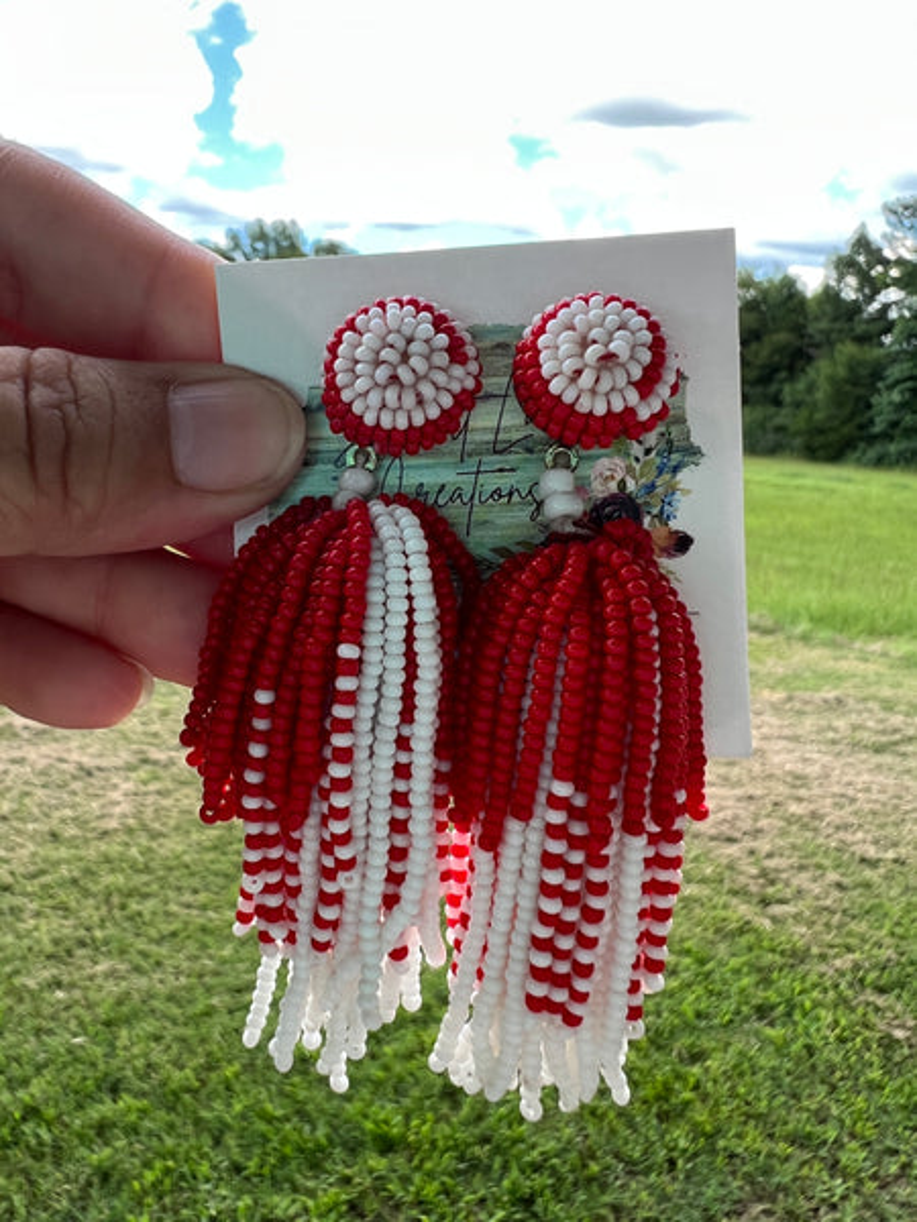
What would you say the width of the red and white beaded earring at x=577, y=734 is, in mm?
29 millimetres.
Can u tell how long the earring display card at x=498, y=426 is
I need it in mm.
69 millimetres.
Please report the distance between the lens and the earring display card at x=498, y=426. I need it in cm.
21.6 centimetres.
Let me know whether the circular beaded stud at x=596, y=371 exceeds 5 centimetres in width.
No.
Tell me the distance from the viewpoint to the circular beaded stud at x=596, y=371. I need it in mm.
208 millimetres.
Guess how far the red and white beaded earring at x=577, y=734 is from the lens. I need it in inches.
8.0 inches.
